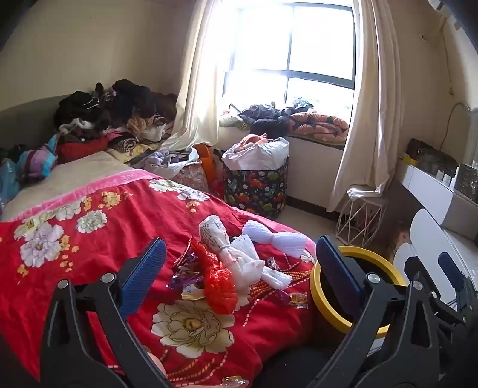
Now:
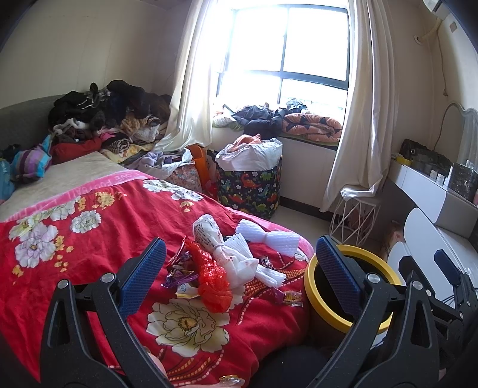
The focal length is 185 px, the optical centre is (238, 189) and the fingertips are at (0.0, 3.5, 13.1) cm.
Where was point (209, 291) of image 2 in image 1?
[214, 293]
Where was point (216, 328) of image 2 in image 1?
[220, 329]
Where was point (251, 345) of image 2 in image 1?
[255, 346]
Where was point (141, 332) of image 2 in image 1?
[145, 333]
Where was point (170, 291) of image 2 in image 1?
[175, 292]
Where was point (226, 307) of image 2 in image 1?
[231, 308]
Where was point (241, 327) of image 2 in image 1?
[246, 328]
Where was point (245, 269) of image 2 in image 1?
[251, 270]
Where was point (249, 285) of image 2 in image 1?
[255, 286]
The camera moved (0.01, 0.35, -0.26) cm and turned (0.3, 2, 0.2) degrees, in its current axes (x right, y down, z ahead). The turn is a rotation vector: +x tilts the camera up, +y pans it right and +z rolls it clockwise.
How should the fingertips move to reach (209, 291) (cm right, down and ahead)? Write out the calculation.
Same point in image 1: (214, 293)
Lens distortion: too large to triangulate
Depth by eye ≈ 22.0 cm
Right of the camera ≈ -4.0 cm
Down from the camera ≈ 13.8 cm
Offset = (right, down, depth) - fingertips = (-4.0, 13.8, 22.0) - (0.0, 3.5, 13.1) = (-4.0, 10.3, 8.9) cm
Would closing now pinch that exact spot? no
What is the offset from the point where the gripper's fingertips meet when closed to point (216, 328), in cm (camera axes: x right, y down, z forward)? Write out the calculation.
Same point in image 1: (220, 329)
Lens distortion: too large to triangulate
Depth by eye ≈ 21.2 cm
Right of the camera ≈ -3.3 cm
Down from the camera ≈ 20.3 cm
Offset = (right, down, depth) - fingertips = (-3.3, 20.3, 21.2) - (0.0, 3.5, 13.1) = (-3.3, 16.8, 8.1) cm
Would closing now pinch that exact spot? no
